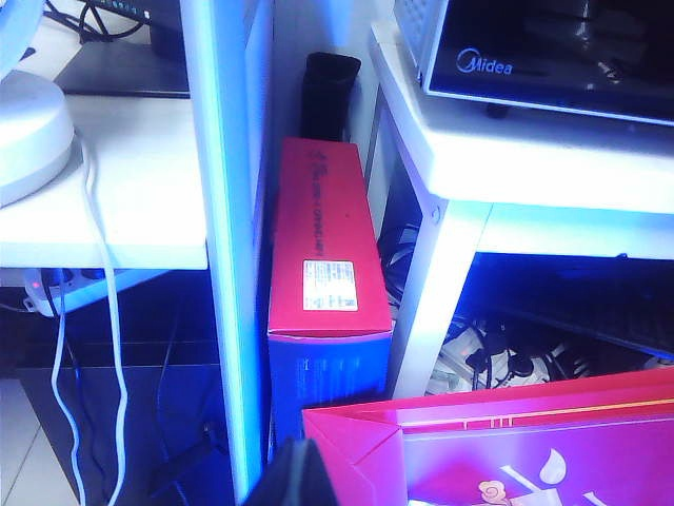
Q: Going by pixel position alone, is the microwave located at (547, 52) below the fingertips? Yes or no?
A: no
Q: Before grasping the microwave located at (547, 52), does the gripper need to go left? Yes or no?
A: no
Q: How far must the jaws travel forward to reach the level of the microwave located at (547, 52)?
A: 12.4 in
